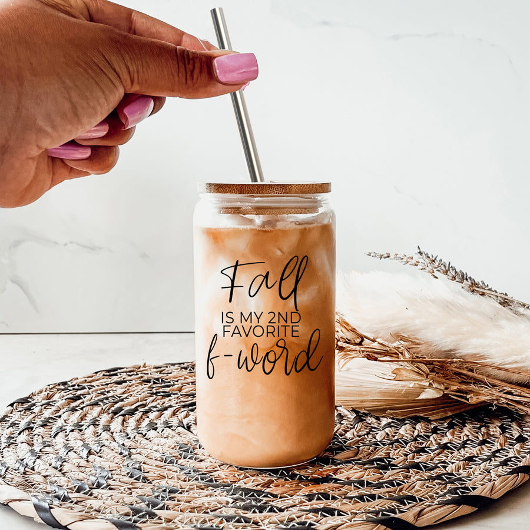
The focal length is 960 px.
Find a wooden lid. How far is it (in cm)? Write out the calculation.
Location: (265, 188)
Endpoints: (197, 188), (330, 188)
Apparent span = 330 - 197 = 133 px
Real span ≈ 6.7 cm
Depth = focal length * real span / apparent span = 960 * 6.7 / 133 = 48.4 cm
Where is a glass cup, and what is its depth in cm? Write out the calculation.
Location: (264, 321)
Endpoints: (264, 185), (264, 465)
Apparent span = 465 - 185 = 280 px
Real span ≈ 14.4 cm
Depth = focal length * real span / apparent span = 960 * 14.4 / 280 = 49.4 cm
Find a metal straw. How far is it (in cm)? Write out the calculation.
Location: (239, 104)
Endpoints: (215, 7), (258, 181)
Apparent span = sqrt((258 - 215)^2 + (181 - 7)^2) = 179 px
Real span ≈ 9.8 cm
Depth = focal length * real span / apparent span = 960 * 9.8 / 179 = 52.6 cm
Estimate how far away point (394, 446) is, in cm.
53.0
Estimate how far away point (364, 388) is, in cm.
58.7
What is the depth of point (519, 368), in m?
0.558
